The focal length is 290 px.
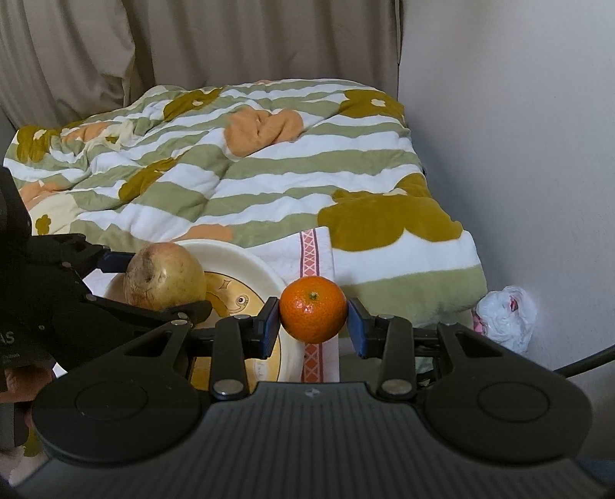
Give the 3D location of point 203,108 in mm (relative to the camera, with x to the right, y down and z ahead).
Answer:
(-388, -467, 902)

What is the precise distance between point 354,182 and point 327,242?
1.145 ft

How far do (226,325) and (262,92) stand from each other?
1.030m

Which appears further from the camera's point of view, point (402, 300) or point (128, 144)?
point (128, 144)

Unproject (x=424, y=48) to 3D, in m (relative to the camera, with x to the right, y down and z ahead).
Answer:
(0.375, -0.631, 0.746)

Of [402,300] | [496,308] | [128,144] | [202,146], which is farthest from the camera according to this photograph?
[128,144]

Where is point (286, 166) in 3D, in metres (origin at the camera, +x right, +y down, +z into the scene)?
(-0.061, -0.173, 0.677)

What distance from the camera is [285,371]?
192 mm

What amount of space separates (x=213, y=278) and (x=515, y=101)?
62.8 cm

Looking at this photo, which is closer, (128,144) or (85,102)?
(128,144)

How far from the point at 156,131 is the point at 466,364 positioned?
1.075 metres

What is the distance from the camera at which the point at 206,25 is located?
2.988ft

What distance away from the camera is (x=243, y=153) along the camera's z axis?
709 mm

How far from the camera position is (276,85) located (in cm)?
100.0

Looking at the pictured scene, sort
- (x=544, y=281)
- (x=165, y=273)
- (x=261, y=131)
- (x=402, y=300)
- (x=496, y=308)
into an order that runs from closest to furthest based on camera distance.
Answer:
(x=165, y=273) → (x=402, y=300) → (x=544, y=281) → (x=496, y=308) → (x=261, y=131)

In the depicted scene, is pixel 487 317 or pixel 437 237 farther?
pixel 487 317

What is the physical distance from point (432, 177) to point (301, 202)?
1.979ft

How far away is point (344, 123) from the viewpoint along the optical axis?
2.498ft

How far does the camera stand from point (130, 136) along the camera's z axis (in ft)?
2.735

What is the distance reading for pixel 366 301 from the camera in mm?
381

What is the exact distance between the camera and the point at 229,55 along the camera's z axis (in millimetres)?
1045

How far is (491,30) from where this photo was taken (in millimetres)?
415

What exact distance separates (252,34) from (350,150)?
31.06 inches
